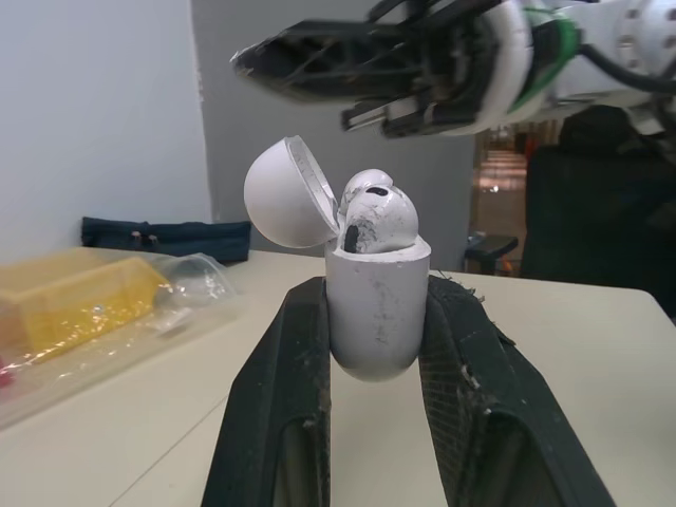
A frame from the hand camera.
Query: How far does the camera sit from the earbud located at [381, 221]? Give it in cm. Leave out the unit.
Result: 7.4
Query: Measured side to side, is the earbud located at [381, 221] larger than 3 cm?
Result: No
